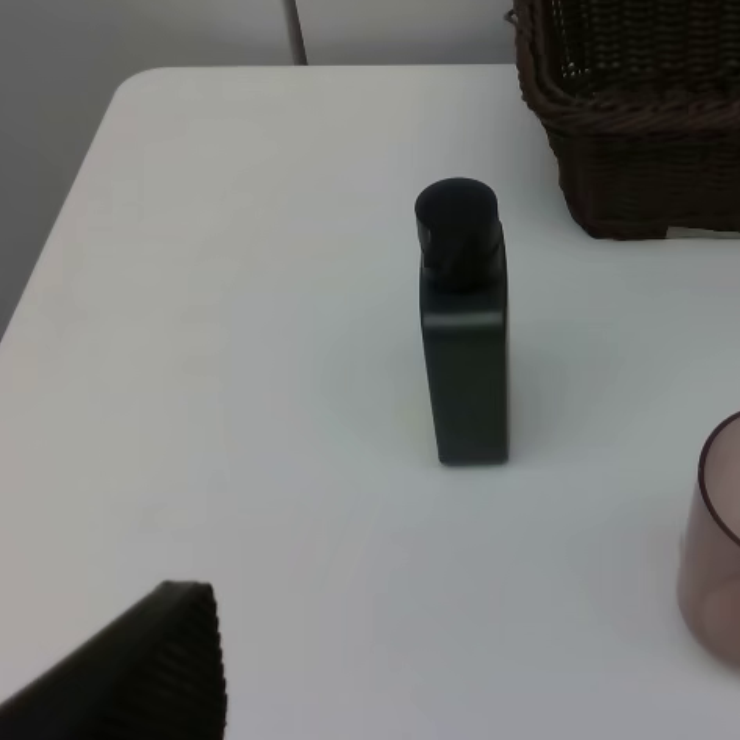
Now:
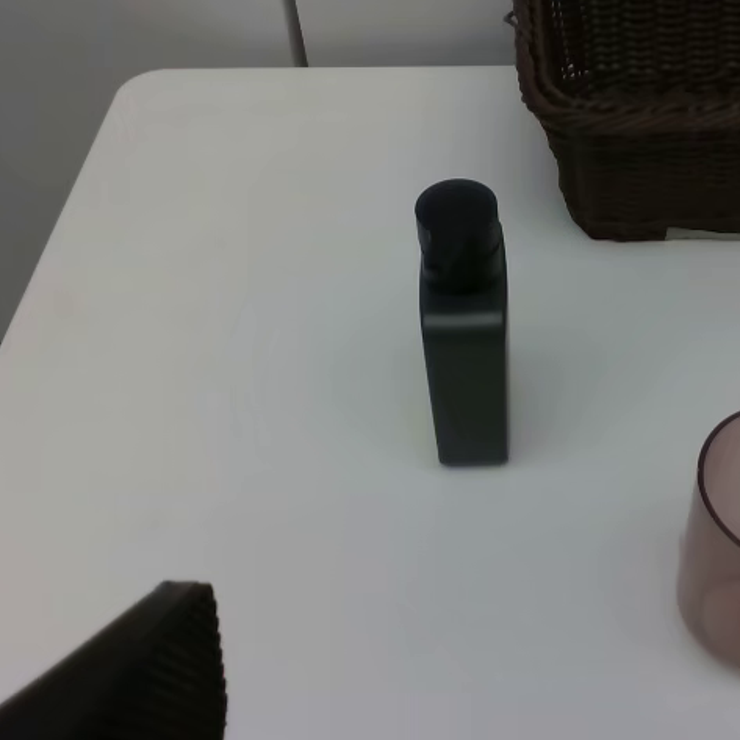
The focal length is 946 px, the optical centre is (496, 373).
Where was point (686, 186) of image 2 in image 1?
[686, 185]
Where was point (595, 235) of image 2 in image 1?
[595, 234]
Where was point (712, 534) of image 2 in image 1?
[713, 534]
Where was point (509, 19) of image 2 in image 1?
[509, 17]
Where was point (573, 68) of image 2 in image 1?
[573, 66]
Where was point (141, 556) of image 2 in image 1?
[140, 555]
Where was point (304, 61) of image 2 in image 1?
[303, 59]
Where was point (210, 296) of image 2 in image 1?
[209, 295]
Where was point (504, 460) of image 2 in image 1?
[505, 460]
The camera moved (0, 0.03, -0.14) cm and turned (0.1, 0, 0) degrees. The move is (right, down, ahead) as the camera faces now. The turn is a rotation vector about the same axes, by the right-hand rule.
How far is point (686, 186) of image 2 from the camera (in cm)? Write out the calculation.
Match in image 1: (686, 185)
Lens distortion: small
Without the rotation = (686, 185) rotated by (-0.1, 0, 0) degrees = (686, 187)
Parallax in y = 187 - 186 = 1 px, too small to triangulate
Depth ≈ 49.1 cm
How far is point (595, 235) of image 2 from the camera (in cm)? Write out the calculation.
Match in image 1: (595, 234)
Lens distortion: small
Without the rotation = (595, 234) rotated by (-0.1, 0, 0) degrees = (595, 236)
Parallax in y = 236 - 235 = 1 px, too small to triangulate
Depth ≈ 53.0 cm
